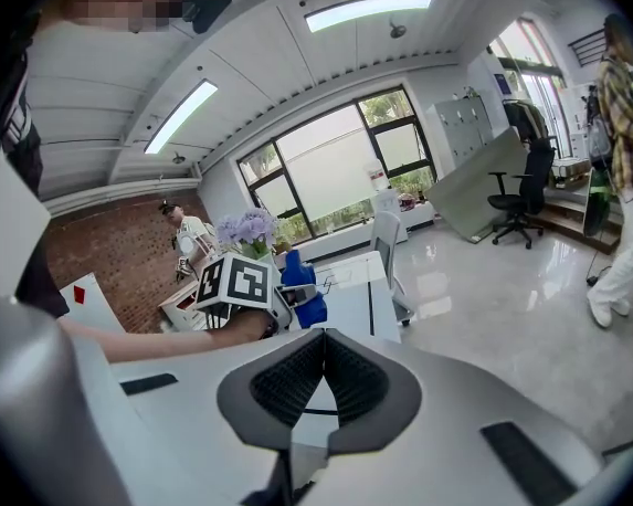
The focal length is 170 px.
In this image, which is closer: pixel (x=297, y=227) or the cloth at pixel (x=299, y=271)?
The cloth at pixel (x=299, y=271) is in front.

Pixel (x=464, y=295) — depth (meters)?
1.12m or so.

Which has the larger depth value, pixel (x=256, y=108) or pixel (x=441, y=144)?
Pixel (x=256, y=108) is further away.

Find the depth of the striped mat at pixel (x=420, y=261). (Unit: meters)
I can't spot any striped mat.

